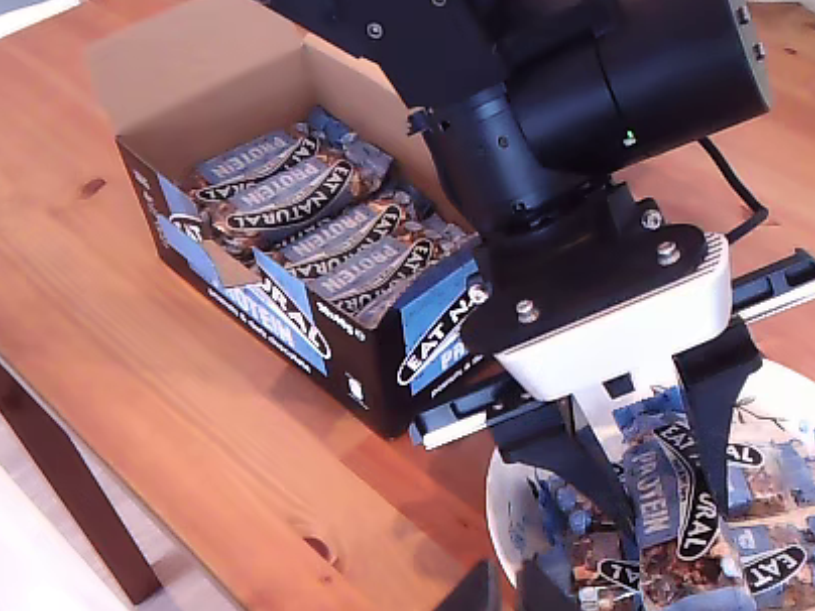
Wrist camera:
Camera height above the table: 39 cm
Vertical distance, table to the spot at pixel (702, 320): 20 cm
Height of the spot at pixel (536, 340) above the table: 20 cm
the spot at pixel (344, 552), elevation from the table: 0 cm
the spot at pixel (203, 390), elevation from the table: 0 cm
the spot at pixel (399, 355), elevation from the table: 6 cm
